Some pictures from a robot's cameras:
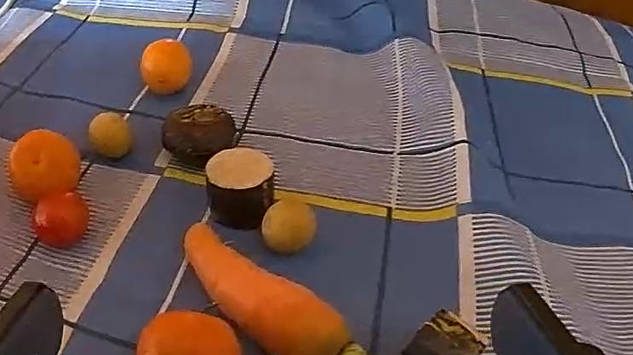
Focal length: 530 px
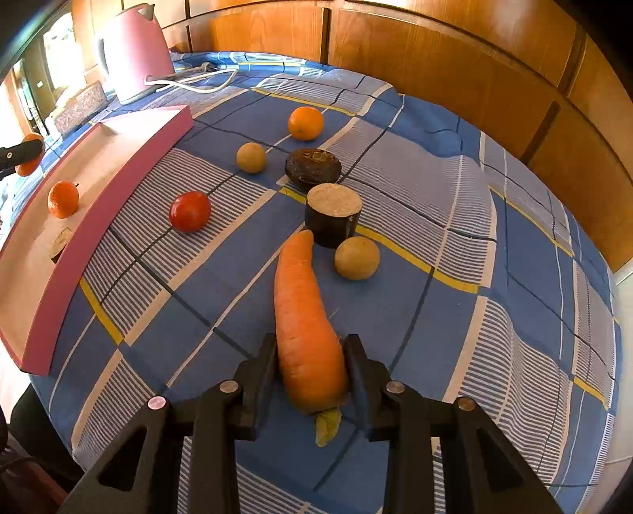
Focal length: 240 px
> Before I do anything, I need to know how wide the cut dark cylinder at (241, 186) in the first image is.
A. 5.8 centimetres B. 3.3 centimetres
B. 3.3 centimetres
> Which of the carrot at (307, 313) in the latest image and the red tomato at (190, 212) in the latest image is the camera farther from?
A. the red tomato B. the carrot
A. the red tomato
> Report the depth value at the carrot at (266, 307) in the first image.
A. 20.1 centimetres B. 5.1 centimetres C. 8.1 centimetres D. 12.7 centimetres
A. 20.1 centimetres
